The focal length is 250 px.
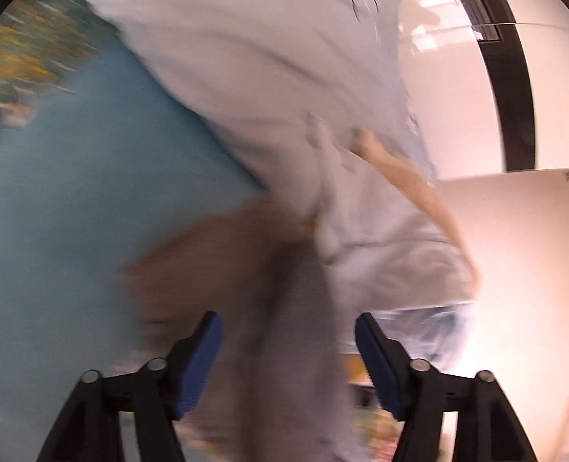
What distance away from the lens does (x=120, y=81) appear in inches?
5.99

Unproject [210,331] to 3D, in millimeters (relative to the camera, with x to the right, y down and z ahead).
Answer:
(-32, 43, 98)

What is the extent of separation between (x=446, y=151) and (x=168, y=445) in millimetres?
1755

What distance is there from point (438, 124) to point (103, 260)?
5.338 ft

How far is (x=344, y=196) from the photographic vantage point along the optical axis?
290mm

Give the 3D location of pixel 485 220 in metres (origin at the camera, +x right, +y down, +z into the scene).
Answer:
(2.318, -0.168, 2.169)

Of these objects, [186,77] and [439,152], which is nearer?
[186,77]

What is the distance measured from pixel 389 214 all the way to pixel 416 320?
0.146 m

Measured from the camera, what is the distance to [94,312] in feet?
0.433

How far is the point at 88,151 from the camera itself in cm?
13.7

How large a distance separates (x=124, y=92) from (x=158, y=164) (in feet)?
0.258

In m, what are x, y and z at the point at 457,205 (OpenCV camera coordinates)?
(2.156, -0.363, 2.544)

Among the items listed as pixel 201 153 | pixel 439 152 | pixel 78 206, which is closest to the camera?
pixel 78 206

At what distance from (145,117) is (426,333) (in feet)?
1.290

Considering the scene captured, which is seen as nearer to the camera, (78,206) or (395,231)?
(78,206)

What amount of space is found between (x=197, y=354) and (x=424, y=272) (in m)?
0.306

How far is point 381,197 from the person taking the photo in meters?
0.320

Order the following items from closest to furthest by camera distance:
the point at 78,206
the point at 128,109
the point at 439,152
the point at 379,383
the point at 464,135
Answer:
the point at 379,383
the point at 78,206
the point at 128,109
the point at 464,135
the point at 439,152

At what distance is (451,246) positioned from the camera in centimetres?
31.9

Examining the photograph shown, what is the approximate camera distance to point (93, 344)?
126 millimetres

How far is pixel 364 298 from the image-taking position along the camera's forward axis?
310 millimetres

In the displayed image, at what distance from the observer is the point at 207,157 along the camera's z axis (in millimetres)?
220
